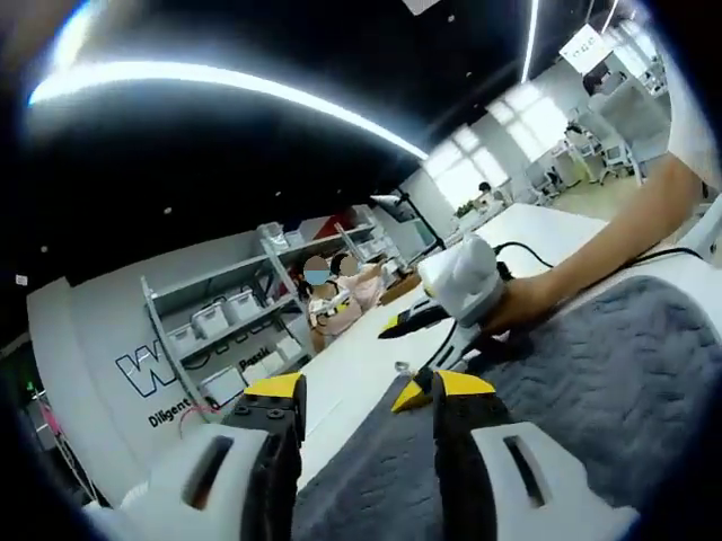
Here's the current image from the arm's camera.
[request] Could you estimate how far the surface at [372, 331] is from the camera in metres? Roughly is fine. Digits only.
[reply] 0.9
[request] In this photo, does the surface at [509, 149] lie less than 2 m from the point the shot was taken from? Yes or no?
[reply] no
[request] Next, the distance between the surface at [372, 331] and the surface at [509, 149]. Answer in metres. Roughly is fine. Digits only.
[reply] 5.2
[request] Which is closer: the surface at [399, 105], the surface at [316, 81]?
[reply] surface at [316, 81]
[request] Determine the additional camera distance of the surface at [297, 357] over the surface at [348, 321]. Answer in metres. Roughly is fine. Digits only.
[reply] 0.8
